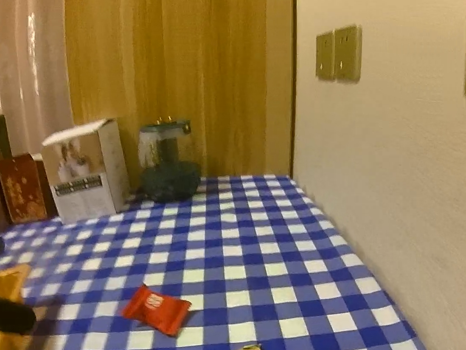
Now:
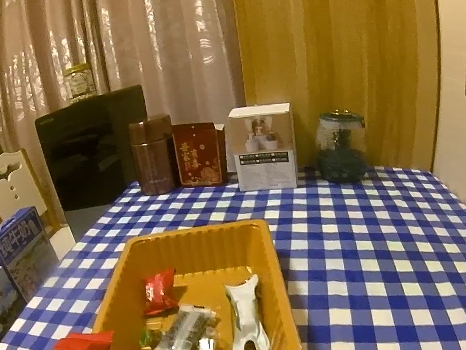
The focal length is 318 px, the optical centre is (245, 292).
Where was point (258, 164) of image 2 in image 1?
[73, 193]
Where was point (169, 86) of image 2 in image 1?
[45, 112]
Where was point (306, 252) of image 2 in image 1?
[83, 295]
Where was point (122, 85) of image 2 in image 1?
[4, 114]
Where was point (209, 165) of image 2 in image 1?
[32, 200]
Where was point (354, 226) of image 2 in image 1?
[153, 255]
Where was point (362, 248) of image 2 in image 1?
[148, 284]
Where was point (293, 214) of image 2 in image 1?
[95, 248]
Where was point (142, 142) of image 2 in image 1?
out of view
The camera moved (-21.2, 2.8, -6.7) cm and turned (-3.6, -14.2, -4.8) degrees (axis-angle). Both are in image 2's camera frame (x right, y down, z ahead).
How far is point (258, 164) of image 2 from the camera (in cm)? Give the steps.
Same point in image 1: (73, 193)
Lens distortion: too large to triangulate
Depth ≈ 67.0 cm
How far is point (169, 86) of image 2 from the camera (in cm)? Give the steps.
Same point in image 1: (45, 112)
Lens distortion: too large to triangulate
Depth ≈ 137.8 cm
